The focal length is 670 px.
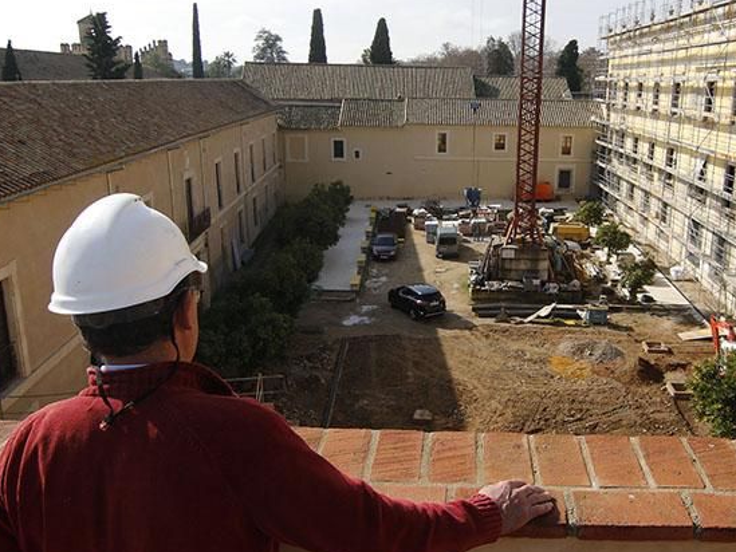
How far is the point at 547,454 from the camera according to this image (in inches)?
79.6

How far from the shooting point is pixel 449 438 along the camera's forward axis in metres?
2.12

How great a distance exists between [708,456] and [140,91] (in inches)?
781

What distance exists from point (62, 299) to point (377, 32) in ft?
166

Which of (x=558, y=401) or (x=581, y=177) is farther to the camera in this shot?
(x=581, y=177)

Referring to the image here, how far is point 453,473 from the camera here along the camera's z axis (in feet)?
6.38

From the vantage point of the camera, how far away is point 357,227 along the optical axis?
3004 centimetres

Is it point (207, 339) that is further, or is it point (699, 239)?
point (699, 239)

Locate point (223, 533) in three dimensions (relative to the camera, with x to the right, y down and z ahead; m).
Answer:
(-0.28, 0.52, 1.45)

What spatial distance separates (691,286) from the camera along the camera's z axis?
68.4 feet

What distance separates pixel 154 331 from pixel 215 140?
2052 centimetres

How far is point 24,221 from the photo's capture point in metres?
10.6

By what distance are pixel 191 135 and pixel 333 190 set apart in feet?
39.6

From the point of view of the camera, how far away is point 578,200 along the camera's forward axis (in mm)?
34321

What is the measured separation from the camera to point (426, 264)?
24.8m

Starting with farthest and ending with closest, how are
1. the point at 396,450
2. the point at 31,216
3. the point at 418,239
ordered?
the point at 418,239
the point at 31,216
the point at 396,450

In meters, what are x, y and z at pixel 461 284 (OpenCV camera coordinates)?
(3.23, 0.28, 22.52)

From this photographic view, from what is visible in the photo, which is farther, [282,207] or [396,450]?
[282,207]

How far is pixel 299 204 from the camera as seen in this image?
2728cm

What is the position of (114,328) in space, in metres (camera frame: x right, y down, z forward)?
(-0.55, 0.11, 1.60)

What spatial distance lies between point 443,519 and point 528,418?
501 inches

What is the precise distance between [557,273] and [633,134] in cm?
956

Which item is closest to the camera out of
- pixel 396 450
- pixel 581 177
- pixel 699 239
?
pixel 396 450
